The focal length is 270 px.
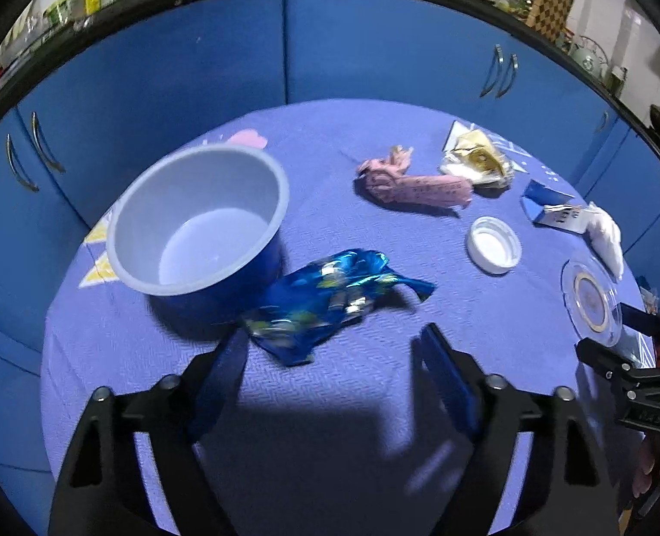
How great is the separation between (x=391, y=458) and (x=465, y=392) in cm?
5.2

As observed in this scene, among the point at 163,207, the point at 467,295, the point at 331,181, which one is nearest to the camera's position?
the point at 163,207

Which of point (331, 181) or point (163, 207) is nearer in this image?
point (163, 207)

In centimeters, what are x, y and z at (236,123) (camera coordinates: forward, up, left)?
(21.5, 13.7, 8.9)

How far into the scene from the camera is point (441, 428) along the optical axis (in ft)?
0.324

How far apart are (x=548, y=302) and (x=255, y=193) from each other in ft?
0.638

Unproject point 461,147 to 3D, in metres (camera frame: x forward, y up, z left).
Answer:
(0.186, 0.100, -0.110)

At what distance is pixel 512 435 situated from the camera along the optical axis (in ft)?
0.156

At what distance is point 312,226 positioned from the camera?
153 mm

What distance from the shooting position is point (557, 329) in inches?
4.95

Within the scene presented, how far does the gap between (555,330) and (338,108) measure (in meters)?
0.273

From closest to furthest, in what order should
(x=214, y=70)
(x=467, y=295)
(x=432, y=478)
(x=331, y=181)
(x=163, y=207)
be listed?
(x=432, y=478)
(x=163, y=207)
(x=467, y=295)
(x=331, y=181)
(x=214, y=70)

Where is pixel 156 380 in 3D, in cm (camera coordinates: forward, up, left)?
(10.0, -5.5, 8.4)

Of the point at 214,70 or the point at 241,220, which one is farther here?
the point at 214,70

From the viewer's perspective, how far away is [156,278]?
0.110 m

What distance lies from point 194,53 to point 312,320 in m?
0.290

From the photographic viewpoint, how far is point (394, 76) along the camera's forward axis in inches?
11.14

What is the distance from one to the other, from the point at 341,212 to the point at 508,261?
4.43 inches

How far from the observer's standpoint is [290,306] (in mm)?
104

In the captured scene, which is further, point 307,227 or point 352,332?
point 307,227

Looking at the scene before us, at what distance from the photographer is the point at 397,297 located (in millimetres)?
133

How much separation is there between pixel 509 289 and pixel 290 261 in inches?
5.32

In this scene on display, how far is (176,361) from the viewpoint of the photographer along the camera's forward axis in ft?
0.350
